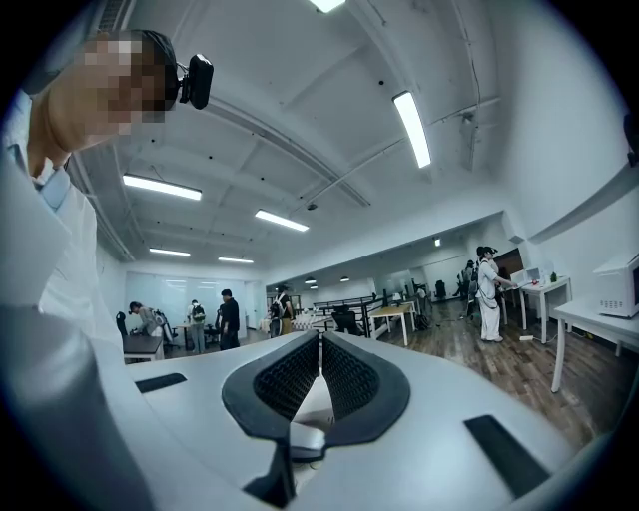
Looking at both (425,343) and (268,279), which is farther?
(268,279)

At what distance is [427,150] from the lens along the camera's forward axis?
4.889 ft

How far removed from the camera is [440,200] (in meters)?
2.575

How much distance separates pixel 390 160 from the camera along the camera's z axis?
2.434 meters

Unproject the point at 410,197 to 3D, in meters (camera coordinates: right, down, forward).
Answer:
(2.092, -1.417, 3.018)

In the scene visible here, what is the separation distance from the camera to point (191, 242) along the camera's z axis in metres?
4.656

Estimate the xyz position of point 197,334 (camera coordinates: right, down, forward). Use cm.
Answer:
(-340.8, 212.2, 323.9)

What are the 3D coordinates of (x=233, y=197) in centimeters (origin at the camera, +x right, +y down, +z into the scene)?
(-209.5, -149.0, 320.5)

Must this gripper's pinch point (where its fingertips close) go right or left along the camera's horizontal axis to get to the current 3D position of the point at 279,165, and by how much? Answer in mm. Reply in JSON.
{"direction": "left", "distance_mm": 762}

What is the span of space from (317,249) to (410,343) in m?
3.602

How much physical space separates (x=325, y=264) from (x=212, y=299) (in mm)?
4405

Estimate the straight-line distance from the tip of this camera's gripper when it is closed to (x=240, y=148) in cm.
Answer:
300.1

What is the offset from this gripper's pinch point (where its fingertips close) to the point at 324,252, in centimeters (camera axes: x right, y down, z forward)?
(16.3, -25.2, 441.7)

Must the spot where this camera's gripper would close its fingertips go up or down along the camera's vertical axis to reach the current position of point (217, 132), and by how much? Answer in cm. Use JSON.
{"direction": "up", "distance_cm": 197.9}

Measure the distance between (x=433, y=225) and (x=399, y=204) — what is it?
925 mm

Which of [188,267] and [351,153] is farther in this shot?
[188,267]

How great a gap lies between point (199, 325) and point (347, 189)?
519.9cm

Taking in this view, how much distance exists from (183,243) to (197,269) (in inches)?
45.24

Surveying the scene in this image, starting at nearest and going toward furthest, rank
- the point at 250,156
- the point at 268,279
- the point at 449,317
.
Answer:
the point at 250,156 < the point at 449,317 < the point at 268,279

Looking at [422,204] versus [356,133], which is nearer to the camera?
[356,133]

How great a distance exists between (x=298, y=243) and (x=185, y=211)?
369.2cm

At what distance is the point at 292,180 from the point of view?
297.1cm

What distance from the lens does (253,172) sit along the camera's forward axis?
8.492 feet

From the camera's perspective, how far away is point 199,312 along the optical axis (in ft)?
10.570

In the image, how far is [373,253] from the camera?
3518mm

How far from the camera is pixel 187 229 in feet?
13.192

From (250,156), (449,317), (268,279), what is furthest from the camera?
(268,279)
